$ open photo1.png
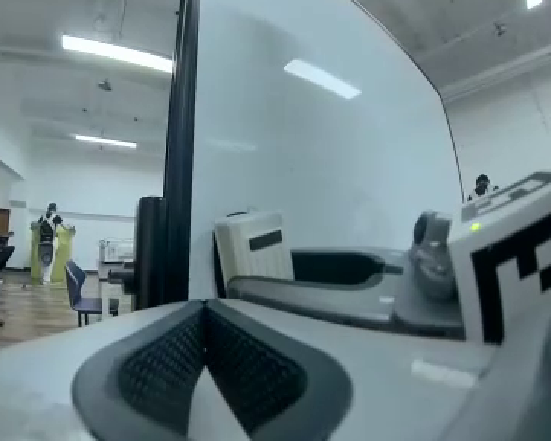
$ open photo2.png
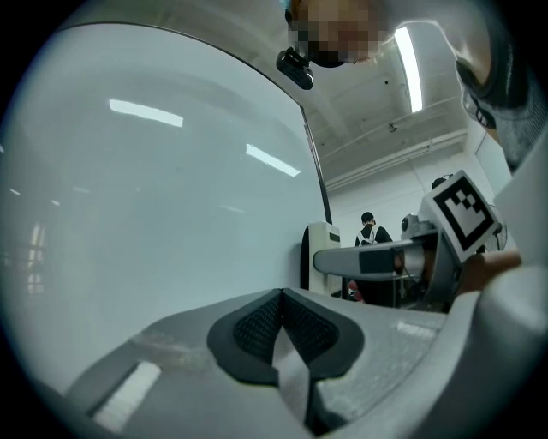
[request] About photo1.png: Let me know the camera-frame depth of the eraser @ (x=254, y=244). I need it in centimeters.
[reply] 17.1
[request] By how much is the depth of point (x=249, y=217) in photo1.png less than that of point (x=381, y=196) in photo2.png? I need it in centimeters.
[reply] 179.2
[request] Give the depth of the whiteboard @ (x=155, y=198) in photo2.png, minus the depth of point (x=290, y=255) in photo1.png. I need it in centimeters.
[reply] -11.0
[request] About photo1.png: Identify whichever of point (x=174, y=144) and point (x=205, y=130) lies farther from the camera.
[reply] point (x=205, y=130)
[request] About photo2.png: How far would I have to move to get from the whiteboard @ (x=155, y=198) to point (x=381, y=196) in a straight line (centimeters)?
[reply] 281.4
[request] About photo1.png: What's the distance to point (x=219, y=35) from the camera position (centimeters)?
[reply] 22.0
